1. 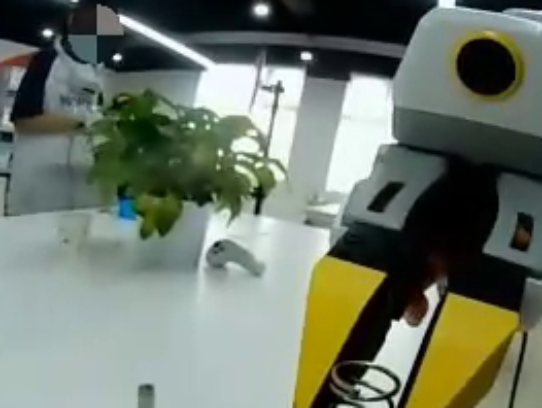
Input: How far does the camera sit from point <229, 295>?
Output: 68 cm
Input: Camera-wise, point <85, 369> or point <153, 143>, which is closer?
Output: Point <85, 369>
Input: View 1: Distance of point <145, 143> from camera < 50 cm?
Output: No
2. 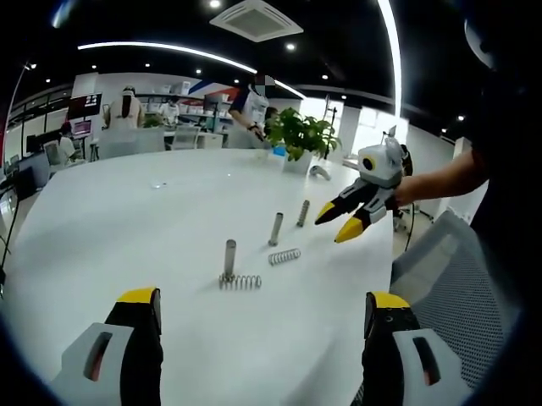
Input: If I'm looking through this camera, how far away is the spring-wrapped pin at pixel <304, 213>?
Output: 37 cm
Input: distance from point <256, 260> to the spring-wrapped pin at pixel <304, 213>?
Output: 16 cm
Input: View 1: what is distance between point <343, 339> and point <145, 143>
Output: 74 cm
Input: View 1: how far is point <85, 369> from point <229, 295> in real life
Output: 34 cm
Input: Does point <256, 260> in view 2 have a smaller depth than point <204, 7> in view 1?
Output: Yes
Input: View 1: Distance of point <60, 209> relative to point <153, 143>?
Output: 79 cm
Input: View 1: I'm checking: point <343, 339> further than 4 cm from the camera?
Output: Yes
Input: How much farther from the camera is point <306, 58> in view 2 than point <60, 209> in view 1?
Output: 170 cm
